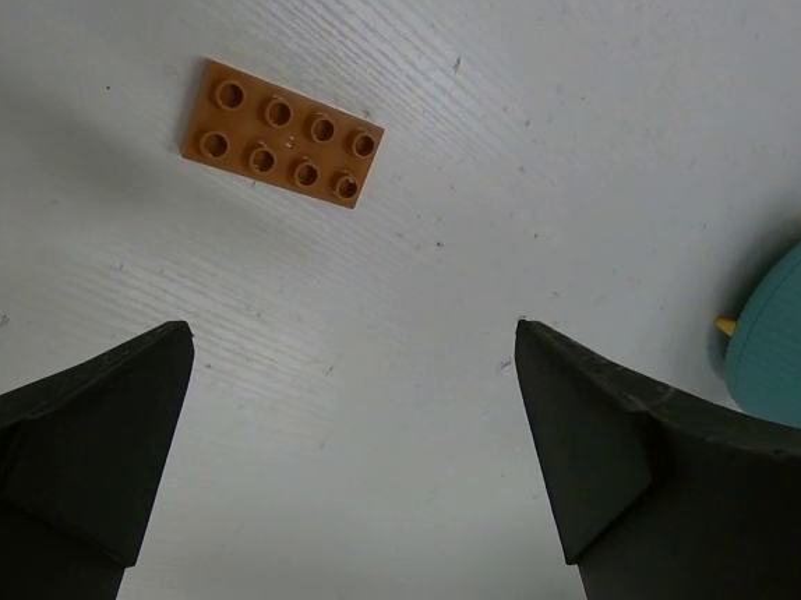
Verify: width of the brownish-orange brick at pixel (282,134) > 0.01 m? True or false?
True.
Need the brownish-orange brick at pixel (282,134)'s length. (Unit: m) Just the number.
0.06
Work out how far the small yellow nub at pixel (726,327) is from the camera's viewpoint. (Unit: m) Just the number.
0.35
